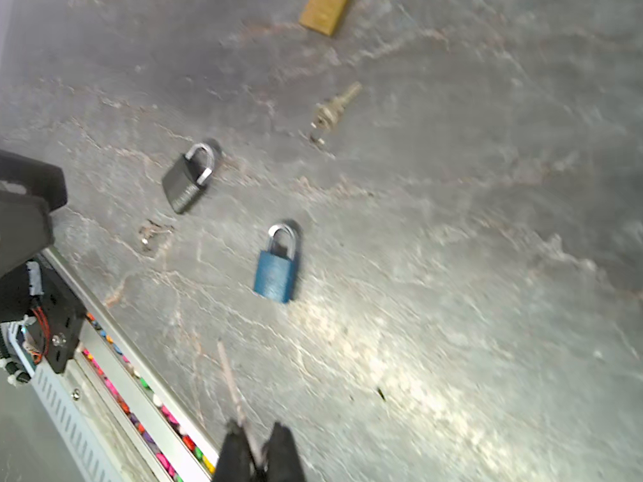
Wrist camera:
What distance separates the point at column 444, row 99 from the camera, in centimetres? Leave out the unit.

21.5

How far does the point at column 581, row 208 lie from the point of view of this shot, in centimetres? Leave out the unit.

18.9

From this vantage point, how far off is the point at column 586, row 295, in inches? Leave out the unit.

7.4

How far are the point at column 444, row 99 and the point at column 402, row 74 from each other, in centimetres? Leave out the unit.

2.6

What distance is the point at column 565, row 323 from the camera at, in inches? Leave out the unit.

7.6

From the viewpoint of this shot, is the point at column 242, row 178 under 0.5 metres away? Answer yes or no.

Yes.

